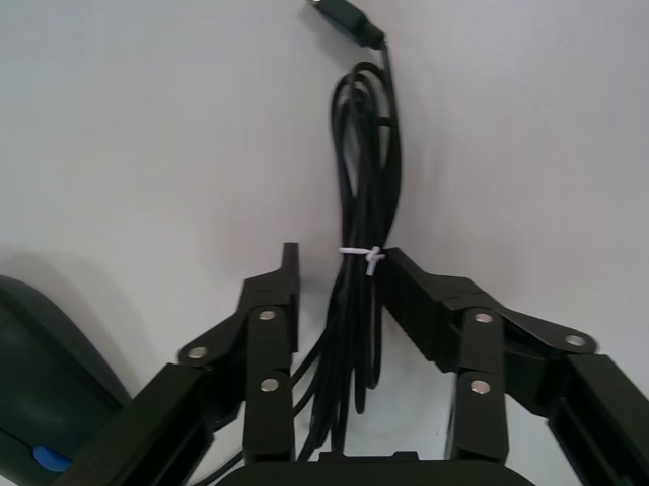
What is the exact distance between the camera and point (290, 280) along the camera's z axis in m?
0.137

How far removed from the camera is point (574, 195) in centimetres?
15.5

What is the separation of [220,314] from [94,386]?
0.188ft

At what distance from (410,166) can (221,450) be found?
139mm

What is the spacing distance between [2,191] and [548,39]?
0.743 ft

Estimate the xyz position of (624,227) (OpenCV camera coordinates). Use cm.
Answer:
(10.2, -0.5, 15.3)

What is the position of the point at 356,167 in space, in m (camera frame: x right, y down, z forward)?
(0.012, -0.028, 0.164)

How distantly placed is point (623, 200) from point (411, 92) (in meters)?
0.082

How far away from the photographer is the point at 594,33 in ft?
0.496

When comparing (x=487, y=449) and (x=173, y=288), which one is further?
(x=173, y=288)

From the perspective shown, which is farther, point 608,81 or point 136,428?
point 608,81

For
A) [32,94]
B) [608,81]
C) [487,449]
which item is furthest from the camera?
[32,94]

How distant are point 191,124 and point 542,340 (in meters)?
0.143

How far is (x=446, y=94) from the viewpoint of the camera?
0.159 metres

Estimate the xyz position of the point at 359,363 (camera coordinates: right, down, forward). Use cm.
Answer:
(1.3, 4.5, 16.2)

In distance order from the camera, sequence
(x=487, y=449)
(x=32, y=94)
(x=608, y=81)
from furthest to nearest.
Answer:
1. (x=32, y=94)
2. (x=608, y=81)
3. (x=487, y=449)

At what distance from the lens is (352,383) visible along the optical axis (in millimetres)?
170

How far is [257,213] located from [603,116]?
12.7 cm

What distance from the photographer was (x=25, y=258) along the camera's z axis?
189 millimetres

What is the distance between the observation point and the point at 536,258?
0.518 ft

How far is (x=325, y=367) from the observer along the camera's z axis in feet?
0.540

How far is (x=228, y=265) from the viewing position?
0.573 ft
